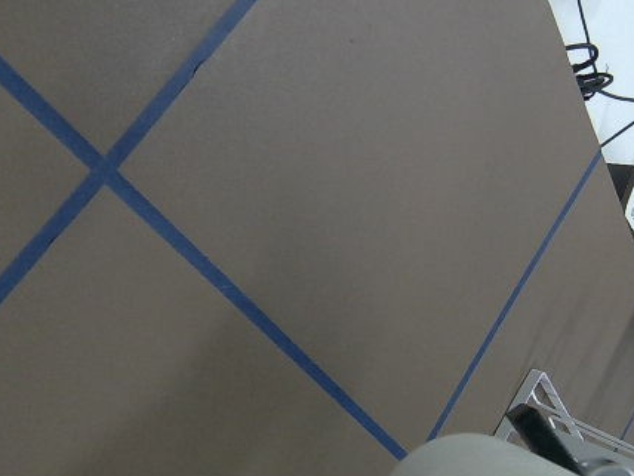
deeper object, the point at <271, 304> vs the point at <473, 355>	point at <473, 355>
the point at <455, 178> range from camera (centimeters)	58
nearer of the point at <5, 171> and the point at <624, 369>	point at <5, 171>
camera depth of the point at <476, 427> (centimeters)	67
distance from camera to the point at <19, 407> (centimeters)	36
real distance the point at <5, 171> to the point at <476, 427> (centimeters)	50
